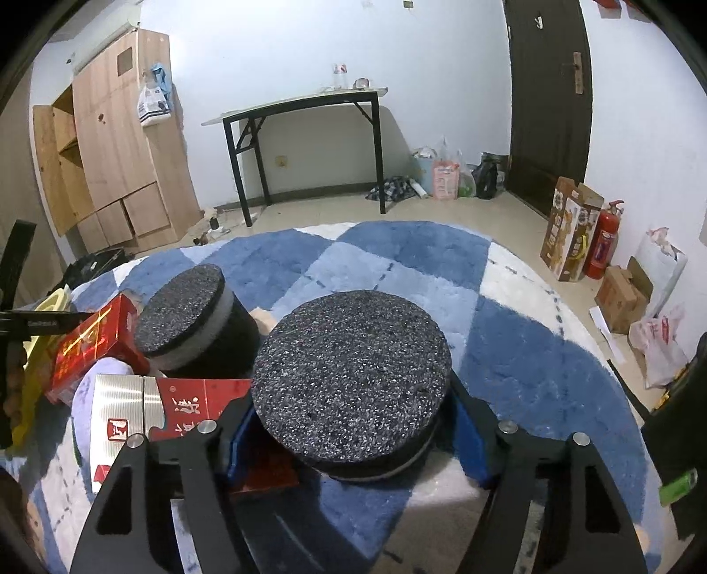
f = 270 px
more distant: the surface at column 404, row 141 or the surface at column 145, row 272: the surface at column 404, row 141
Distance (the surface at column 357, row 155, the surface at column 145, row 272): 2.2 metres
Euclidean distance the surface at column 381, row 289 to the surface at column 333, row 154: 2.3 metres
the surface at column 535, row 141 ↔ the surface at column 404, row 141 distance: 1.2 metres
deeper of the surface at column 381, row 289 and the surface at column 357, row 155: the surface at column 357, row 155
